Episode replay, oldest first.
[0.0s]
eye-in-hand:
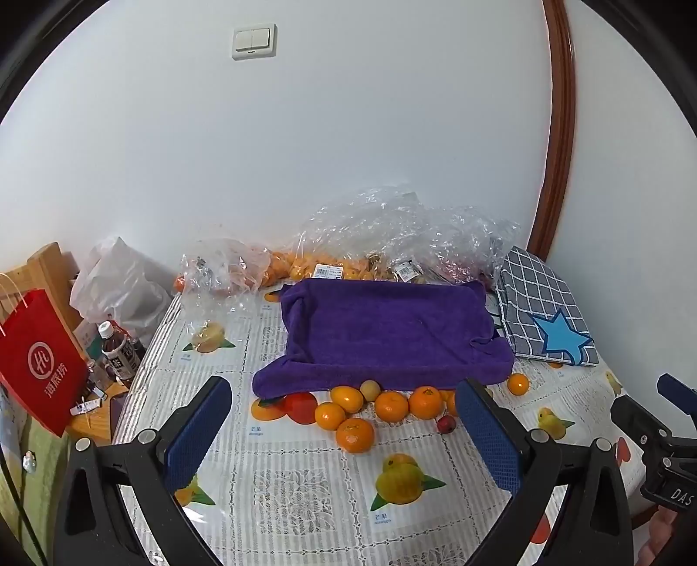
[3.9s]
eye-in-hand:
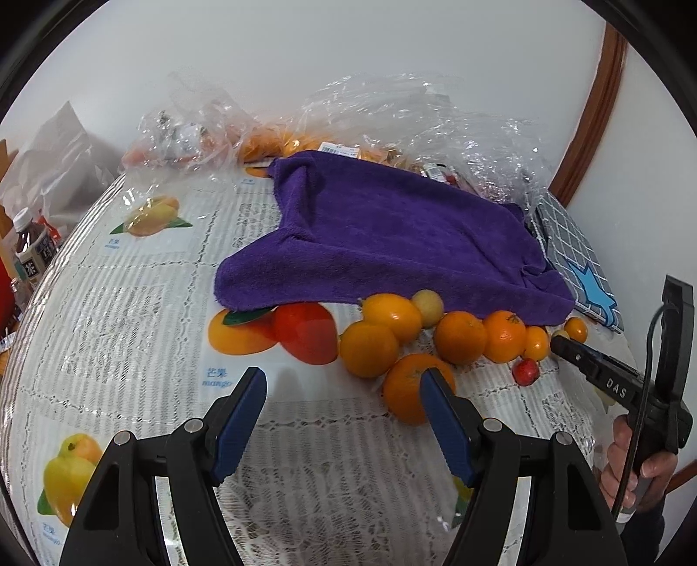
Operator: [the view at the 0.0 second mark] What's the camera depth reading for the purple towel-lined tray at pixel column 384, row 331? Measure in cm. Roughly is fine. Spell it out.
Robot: Forty-six centimetres
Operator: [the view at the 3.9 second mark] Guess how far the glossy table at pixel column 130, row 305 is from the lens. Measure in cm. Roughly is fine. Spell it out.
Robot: Fourteen centimetres
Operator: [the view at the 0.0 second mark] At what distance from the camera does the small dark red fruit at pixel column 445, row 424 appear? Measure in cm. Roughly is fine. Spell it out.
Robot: Thirty centimetres
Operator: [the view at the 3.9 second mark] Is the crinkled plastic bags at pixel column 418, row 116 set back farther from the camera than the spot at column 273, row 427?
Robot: Yes
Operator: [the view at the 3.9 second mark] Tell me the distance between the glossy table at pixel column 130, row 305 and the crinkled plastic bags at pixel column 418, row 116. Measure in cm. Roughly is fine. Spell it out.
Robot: Forty-eight centimetres
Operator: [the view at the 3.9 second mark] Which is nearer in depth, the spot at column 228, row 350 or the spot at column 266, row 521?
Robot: The spot at column 266, row 521
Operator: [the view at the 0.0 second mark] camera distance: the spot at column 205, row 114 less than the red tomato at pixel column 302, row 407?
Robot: No
